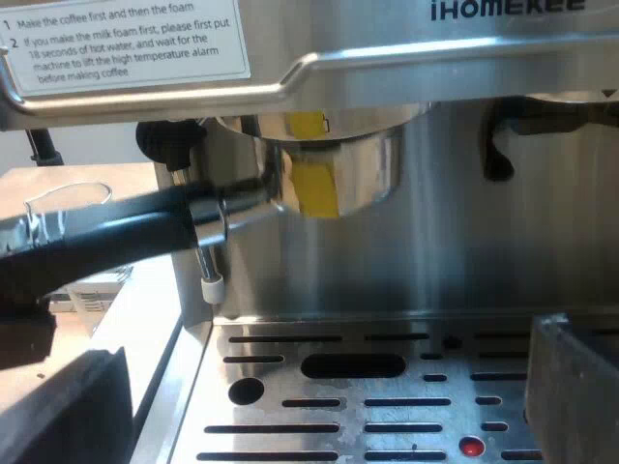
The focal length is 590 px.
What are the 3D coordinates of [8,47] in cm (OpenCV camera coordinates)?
(-8.8, -5.6, 16.9)

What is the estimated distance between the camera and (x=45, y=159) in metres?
0.93

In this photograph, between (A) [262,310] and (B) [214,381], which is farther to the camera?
(A) [262,310]

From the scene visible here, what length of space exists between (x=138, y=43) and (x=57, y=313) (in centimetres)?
36.8

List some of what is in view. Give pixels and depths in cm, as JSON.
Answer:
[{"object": "dark handle", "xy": [116, 232], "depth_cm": 22.4}, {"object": "brushed-steel espresso machine", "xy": [426, 232], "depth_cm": 32.3}, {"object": "white instruction sticker", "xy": [125, 44], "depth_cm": 16.7}, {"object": "black knob", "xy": [169, 140], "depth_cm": 28.7}]

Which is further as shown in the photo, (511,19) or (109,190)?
(109,190)

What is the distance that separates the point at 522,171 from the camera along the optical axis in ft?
0.99

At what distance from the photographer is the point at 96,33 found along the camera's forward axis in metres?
0.17

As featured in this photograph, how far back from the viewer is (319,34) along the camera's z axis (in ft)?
0.53

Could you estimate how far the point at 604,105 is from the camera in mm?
266

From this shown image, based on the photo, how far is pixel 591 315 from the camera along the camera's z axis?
0.33 metres

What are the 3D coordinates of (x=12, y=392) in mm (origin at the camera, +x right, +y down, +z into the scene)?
(-209, 103, 407)

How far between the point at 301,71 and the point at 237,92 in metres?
0.02

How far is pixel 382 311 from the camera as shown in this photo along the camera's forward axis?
13.84 inches

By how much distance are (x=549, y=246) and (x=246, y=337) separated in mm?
177

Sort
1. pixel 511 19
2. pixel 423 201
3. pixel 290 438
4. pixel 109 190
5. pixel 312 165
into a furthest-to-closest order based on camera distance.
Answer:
pixel 109 190 → pixel 423 201 → pixel 290 438 → pixel 312 165 → pixel 511 19

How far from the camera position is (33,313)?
21.4 cm

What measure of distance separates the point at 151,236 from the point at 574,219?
0.709ft
